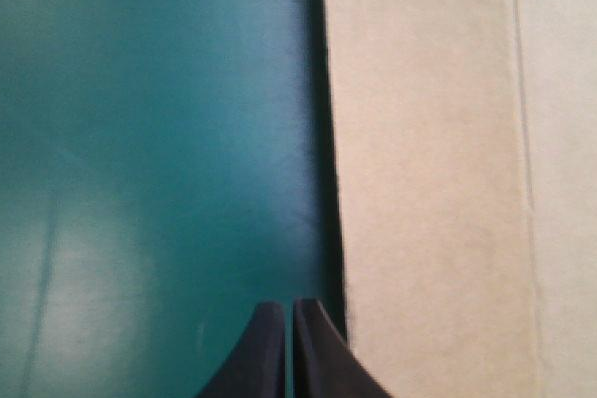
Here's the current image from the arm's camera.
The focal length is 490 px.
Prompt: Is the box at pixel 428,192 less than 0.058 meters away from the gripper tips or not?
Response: nope

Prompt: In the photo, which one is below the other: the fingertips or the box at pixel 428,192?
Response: the fingertips

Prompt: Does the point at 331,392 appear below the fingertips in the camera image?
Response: yep

